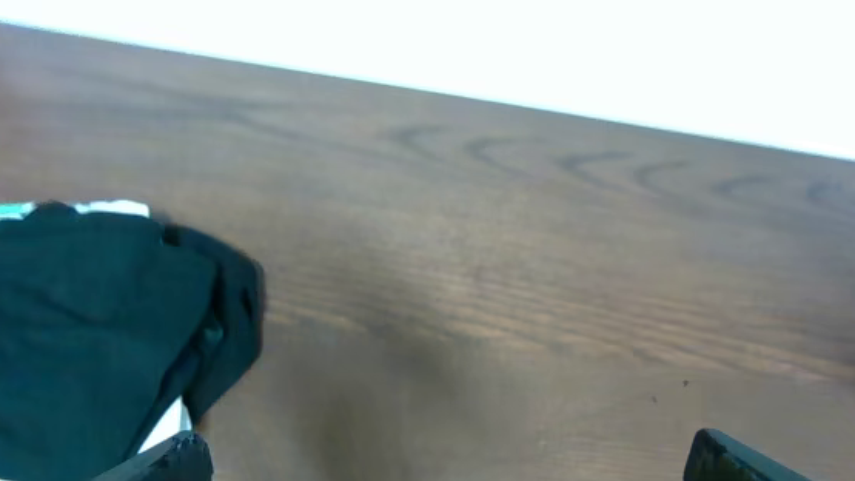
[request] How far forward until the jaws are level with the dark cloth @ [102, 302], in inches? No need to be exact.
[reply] 7 inches.
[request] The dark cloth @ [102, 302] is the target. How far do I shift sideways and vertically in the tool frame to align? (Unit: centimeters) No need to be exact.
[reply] 20 centimeters to the left, 7 centimeters down.
